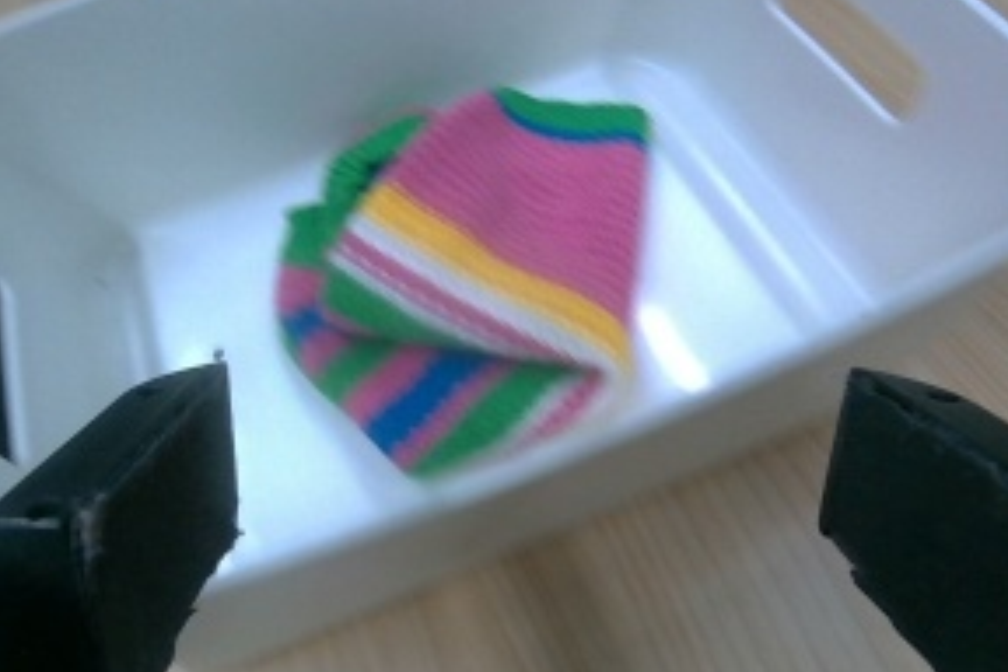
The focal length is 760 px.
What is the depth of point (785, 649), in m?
0.210
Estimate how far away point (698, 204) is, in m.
0.288
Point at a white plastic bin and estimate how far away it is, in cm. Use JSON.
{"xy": [943, 218], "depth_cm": 23.4}
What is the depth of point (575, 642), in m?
0.217
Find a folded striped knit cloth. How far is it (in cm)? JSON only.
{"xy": [484, 278], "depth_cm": 24.3}
